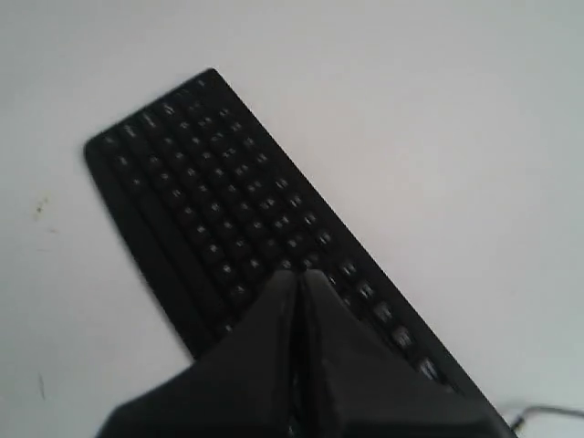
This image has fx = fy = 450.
The keyboard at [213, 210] is at a depth of 352 mm.
Relative to the gripper, the keyboard is on the left.
